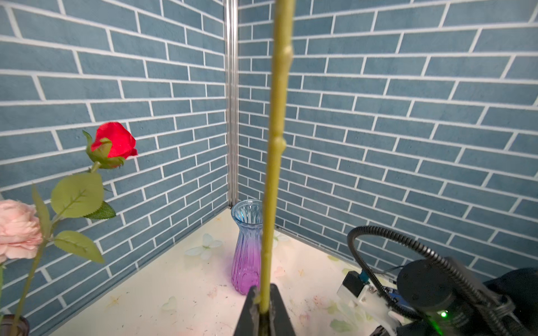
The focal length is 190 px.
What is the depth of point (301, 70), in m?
0.548
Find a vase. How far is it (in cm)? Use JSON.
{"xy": [247, 209], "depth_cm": 45.0}
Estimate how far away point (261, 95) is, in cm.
64.1
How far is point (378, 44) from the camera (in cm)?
44.2
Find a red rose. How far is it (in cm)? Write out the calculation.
Location: (113, 131)
Endpoints: (111, 157), (123, 126)
Size in pixels = √((123 − 111)² + (157 − 126)²) = 33 px
True size ≈ 4.5 cm
Distance = focal length × true size / size in pixels = 190 × 4.5 / 33 = 25.9 cm
